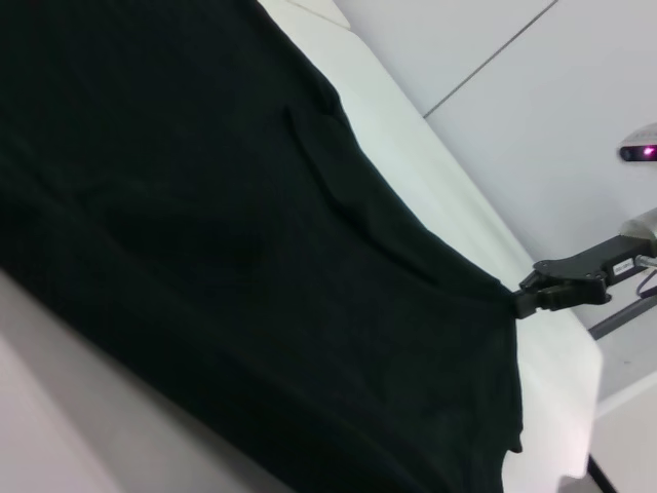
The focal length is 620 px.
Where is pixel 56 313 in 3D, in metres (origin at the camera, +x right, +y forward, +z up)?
(-0.094, 0.224, -0.023)

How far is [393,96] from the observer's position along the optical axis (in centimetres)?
85.7

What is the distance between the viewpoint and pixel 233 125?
415 mm

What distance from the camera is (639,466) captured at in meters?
2.226

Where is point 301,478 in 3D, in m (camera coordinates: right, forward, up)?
(-0.009, 0.270, -0.098)

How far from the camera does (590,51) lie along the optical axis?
81.5 centimetres

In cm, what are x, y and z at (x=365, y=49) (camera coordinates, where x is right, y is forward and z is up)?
(6.4, 90.6, 28.9)

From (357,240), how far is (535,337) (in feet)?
0.937

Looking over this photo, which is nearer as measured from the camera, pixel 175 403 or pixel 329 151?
pixel 175 403

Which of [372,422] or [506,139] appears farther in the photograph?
[506,139]

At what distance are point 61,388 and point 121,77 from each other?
206mm

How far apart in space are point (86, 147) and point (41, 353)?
0.119m

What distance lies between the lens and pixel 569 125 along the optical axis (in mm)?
842

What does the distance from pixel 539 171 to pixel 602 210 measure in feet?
0.315

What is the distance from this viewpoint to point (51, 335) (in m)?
0.217

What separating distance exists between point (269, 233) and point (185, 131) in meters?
0.078

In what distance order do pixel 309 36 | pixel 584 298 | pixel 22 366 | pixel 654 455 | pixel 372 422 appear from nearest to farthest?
pixel 22 366 < pixel 372 422 < pixel 584 298 < pixel 309 36 < pixel 654 455

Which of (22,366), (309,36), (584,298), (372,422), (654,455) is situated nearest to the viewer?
(22,366)

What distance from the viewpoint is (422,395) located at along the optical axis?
379 mm

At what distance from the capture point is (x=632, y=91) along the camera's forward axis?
2.636 feet

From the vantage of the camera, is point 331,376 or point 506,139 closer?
point 331,376

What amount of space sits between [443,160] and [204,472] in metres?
0.677

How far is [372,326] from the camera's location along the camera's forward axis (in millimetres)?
386
